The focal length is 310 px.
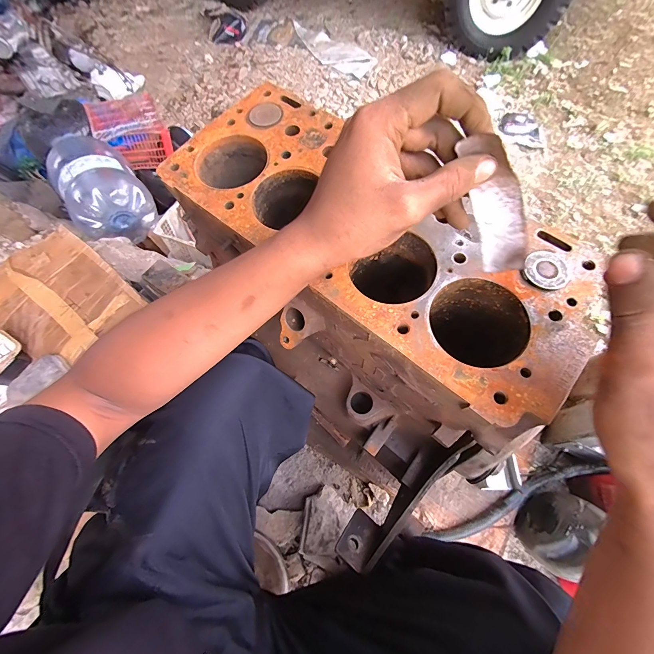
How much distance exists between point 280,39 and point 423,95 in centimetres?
261.7

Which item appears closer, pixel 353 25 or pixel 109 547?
pixel 109 547

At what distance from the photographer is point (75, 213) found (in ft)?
2.889

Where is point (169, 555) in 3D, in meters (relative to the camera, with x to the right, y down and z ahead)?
(-0.159, 0.231, 0.314)

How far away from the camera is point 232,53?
2.051 metres

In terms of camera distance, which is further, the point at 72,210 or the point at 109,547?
the point at 72,210

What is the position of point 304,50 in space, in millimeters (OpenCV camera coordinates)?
(-150, -1811, 2031)

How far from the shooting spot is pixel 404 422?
461mm

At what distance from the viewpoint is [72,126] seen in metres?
1.086

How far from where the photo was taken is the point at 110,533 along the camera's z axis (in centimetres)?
30.7

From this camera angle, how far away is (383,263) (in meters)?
0.344

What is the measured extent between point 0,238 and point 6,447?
3.373ft

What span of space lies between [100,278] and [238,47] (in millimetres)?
2166

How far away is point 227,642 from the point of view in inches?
12.86

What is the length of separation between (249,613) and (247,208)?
452 mm

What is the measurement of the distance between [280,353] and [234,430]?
234 millimetres

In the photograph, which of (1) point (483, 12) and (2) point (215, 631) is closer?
(2) point (215, 631)

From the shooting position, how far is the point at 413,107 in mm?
177

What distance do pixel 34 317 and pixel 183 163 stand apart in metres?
0.652

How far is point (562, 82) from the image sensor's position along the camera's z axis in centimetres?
179.8

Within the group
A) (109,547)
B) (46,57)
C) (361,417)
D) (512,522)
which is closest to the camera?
(109,547)

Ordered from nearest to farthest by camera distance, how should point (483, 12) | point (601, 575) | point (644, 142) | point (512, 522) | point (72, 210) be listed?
1. point (601, 575)
2. point (512, 522)
3. point (72, 210)
4. point (644, 142)
5. point (483, 12)

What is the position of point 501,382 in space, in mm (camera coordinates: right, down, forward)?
(133, 43, 237)
